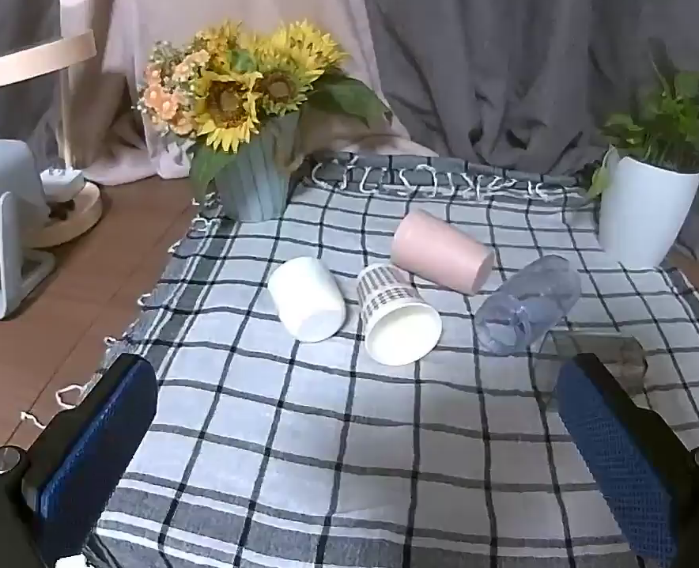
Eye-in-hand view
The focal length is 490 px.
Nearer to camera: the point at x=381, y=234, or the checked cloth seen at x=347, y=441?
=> the checked cloth seen at x=347, y=441
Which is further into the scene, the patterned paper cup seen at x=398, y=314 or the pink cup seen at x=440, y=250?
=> the pink cup
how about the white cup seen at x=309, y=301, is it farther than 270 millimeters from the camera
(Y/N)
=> Y
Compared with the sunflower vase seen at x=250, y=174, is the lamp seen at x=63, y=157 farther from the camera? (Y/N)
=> Y
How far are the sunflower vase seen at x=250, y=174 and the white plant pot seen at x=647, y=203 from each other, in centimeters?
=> 52.1 centimeters
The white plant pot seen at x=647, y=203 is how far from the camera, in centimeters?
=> 52.4 centimeters
